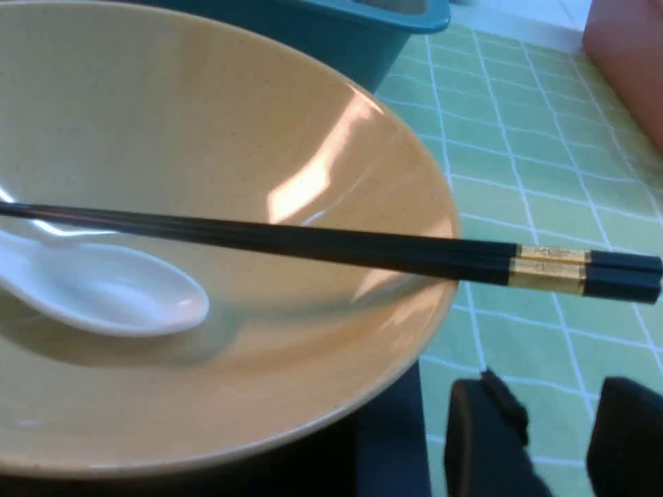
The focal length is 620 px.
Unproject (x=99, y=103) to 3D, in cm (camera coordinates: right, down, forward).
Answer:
(-9.5, -5.9, 25.3)

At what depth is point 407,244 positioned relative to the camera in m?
0.17

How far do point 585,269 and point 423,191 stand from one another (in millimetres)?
60

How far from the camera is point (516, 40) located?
0.51 metres

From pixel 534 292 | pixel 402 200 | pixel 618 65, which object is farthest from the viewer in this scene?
pixel 618 65

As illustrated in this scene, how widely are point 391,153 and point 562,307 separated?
0.406 feet

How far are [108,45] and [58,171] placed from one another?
5.5cm

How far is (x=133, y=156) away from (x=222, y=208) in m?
0.04

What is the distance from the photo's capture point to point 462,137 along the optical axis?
1.254 ft

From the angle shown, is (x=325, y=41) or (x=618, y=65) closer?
(x=325, y=41)

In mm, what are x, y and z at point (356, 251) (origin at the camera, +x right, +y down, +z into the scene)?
(7, 1, 170)

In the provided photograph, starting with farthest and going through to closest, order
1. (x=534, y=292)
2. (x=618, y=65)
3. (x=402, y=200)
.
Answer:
(x=618, y=65), (x=534, y=292), (x=402, y=200)

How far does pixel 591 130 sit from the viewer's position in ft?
1.40

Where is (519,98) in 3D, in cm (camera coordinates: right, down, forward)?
(12.8, -10.3, 43.7)

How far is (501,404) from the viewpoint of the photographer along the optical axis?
0.11 m

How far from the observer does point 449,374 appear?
24.7 cm

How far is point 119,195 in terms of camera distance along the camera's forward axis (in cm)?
25.1

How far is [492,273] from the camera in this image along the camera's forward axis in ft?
0.52

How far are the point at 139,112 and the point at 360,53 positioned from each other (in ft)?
0.38

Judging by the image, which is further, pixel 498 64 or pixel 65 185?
pixel 498 64

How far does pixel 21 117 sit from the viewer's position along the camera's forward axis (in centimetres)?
24.0

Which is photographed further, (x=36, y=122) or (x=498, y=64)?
(x=498, y=64)

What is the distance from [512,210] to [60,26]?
233 millimetres
